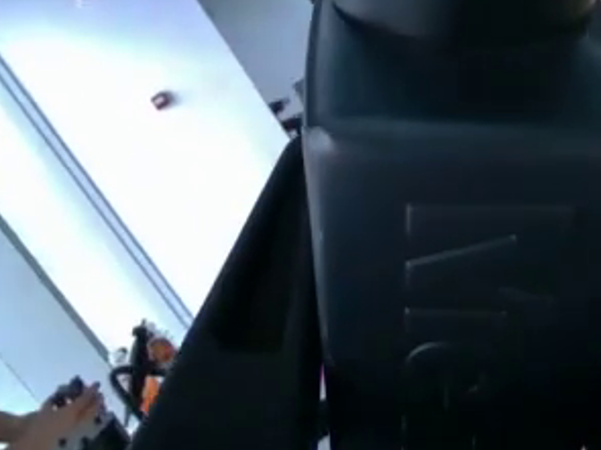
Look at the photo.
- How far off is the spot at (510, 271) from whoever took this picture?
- 6.7 centimetres
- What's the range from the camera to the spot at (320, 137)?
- 6.2 centimetres
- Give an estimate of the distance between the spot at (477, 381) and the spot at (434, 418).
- 0.8 centimetres
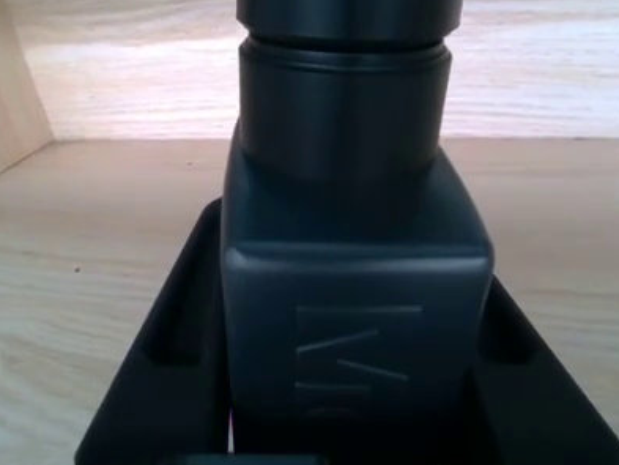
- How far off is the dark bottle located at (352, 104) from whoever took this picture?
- 7.0 centimetres
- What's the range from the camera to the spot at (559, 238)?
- 23.9 centimetres
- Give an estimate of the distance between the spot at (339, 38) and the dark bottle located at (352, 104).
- 0.9 centimetres
